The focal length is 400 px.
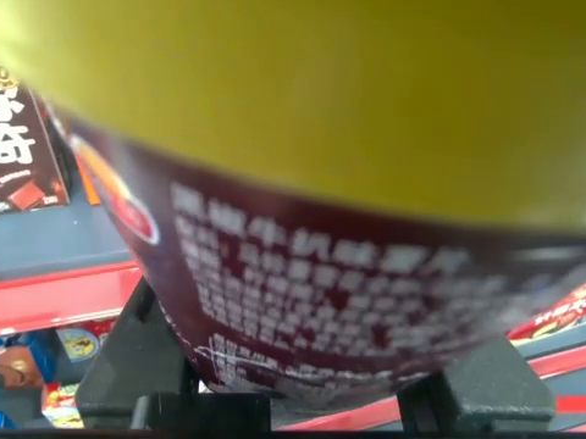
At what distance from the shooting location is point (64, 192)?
1.061ft

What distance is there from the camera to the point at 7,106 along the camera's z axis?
0.878 feet

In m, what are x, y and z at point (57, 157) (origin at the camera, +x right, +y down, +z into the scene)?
(-0.188, -0.050, 0.308)

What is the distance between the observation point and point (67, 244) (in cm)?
30.2

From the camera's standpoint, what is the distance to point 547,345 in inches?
32.59

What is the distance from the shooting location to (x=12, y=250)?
11.44 inches

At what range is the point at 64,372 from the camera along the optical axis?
0.589 meters

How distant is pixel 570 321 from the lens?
845 mm

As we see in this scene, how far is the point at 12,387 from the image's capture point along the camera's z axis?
0.560 meters

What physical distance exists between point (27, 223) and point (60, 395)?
33.1 cm

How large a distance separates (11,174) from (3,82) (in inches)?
2.90

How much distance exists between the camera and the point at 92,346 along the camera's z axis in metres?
0.590

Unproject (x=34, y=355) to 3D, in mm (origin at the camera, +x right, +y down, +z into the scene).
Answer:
(-358, 189, 525)

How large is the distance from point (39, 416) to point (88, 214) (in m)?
0.420

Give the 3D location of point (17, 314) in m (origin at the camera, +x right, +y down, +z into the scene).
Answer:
(-0.203, 0.070, 0.278)

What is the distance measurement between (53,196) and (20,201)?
0.083ft
